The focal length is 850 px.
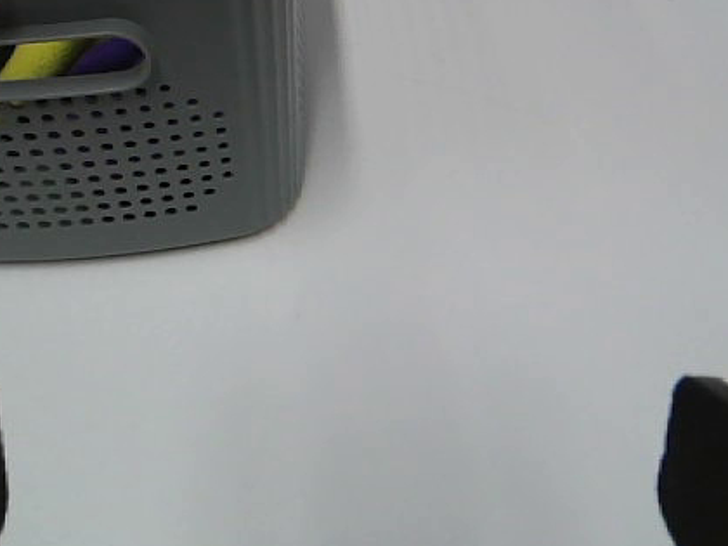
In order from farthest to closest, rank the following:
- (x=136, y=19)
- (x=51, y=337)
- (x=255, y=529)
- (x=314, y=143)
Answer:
(x=314, y=143)
(x=51, y=337)
(x=255, y=529)
(x=136, y=19)

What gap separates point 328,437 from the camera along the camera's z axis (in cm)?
37.6

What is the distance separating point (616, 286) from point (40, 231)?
27.7 cm

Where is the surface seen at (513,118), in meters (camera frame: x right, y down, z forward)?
(0.085, -0.088, 0.487)

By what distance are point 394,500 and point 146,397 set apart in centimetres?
11.9

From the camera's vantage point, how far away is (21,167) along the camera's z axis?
0.363 metres

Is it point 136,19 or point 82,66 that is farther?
point 82,66

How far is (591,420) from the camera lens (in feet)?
1.249

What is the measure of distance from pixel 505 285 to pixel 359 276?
71mm

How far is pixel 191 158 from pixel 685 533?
11.55 inches

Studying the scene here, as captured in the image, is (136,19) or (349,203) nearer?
(136,19)

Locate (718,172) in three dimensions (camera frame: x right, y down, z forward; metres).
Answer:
(0.189, -0.054, 0.465)

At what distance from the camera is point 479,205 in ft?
1.478

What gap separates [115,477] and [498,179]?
0.800 ft

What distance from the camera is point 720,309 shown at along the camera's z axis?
0.414 m

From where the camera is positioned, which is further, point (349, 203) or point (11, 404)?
point (349, 203)

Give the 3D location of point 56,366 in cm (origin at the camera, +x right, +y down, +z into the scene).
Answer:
(-14.2, 4.3, 39.4)

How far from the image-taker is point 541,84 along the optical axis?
50.5 cm

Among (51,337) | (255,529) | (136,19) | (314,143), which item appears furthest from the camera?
(314,143)

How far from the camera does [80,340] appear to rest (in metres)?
0.403

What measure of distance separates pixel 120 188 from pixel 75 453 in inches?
4.60

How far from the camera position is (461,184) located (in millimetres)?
460

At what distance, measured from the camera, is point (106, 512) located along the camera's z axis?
0.357 metres
